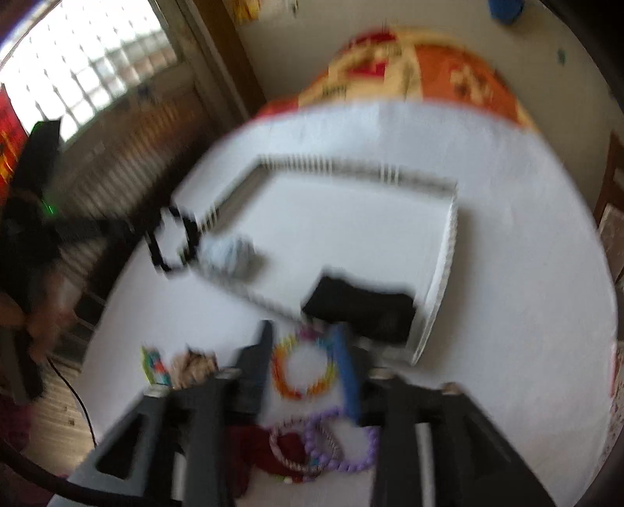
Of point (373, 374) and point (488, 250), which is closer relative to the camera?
point (373, 374)

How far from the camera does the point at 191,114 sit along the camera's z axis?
0.550 metres

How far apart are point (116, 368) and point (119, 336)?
2.30 inches

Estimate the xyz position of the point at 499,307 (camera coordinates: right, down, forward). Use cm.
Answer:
(21.3, 4.5, 18.9)

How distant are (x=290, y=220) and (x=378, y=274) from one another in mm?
147

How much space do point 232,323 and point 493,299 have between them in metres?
0.301

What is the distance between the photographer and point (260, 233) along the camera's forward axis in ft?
1.105

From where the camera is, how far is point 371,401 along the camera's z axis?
6.7 cm

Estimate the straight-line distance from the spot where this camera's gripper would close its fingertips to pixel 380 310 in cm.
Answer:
10.0

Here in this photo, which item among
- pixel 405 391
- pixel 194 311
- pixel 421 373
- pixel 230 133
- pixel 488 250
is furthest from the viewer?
pixel 230 133

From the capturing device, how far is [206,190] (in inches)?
17.93

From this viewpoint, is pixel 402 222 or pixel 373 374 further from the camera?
pixel 402 222

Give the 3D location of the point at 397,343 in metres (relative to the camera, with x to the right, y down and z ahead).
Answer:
(0.082, 0.066, 0.184)

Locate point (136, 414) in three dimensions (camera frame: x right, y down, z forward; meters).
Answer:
(-0.052, 0.047, 0.051)

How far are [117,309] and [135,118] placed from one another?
0.457 metres

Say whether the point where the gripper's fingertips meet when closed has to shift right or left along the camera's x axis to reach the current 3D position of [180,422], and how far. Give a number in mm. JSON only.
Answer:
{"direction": "left", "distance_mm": 43}

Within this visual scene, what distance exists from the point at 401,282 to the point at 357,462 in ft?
0.617

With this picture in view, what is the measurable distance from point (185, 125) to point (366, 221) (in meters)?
0.608

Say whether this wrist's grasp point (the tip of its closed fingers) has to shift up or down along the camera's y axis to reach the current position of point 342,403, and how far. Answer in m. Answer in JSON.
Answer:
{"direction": "down", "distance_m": 0.089}

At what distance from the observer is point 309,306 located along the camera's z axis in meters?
0.227

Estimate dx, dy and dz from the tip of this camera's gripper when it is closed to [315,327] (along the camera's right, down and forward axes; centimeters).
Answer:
(1.2, 2.0, 8.9)

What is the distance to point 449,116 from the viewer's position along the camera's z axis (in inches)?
11.59

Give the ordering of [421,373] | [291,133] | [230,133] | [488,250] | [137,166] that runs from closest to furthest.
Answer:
1. [421,373]
2. [488,250]
3. [291,133]
4. [137,166]
5. [230,133]

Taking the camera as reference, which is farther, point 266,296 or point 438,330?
point 266,296

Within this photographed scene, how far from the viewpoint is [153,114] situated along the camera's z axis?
1.457ft

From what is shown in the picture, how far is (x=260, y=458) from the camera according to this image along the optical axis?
159mm

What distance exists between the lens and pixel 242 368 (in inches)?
3.28
